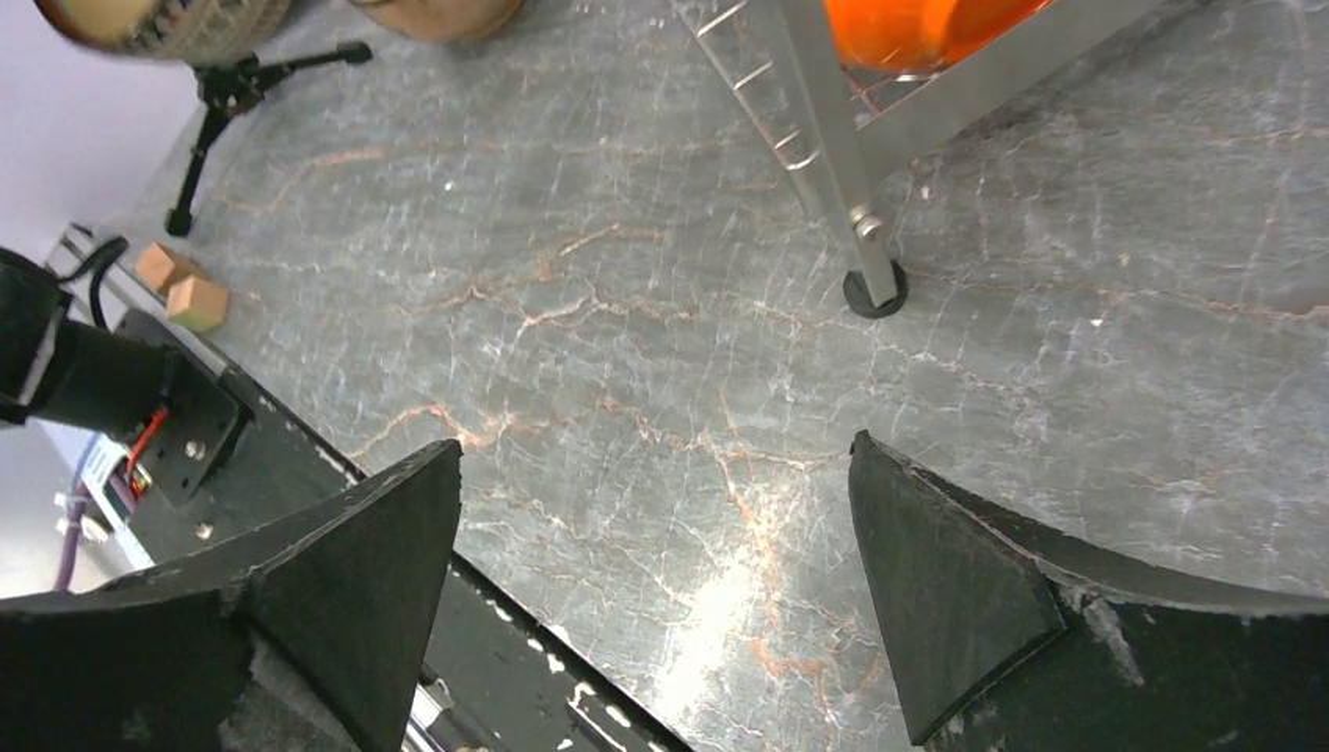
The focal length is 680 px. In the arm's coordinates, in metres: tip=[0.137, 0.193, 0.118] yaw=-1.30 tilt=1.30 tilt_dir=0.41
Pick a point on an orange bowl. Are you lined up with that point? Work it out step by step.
Orange bowl: at (897, 35)
Going straight down, the gripper lands at: (794, 529)
Offset right in the image ≈ 0.062 m
Offset up in the image ≈ 0.124 m
Image right, in the arm's axes = (cos(yaw), sin(yaw)) = (cos(-1.30), sin(-1.30)) = (0.267, -0.964)
Image up, in the arm's axes = (-sin(yaw), cos(yaw)) = (0.964, 0.267)
Move = offset right × image right + offset up × image up = 0.062 × (0.267, -0.964) + 0.124 × (0.964, 0.267) = (0.136, -0.027) m
Goal = tip + move = (0.137, 0.193) + (0.136, -0.027) = (0.273, 0.166) m
Length of the move = √(0.136² + (-0.027)²) = 0.139 m
Lined up (within 0.02 m)? 0.139 ≥ 0.02, so no
